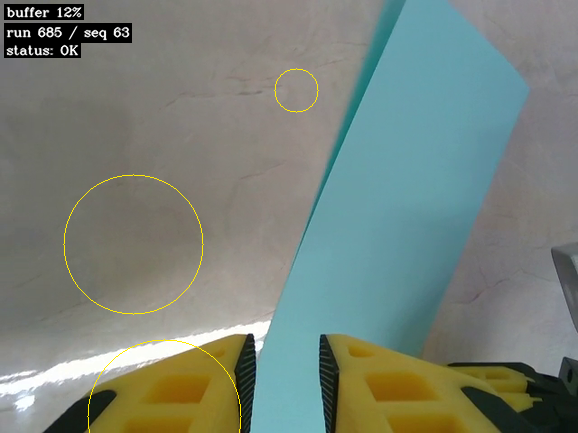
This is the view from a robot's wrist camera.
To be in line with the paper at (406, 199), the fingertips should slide 2 inches to the right.
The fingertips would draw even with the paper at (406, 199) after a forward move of 3 inches.
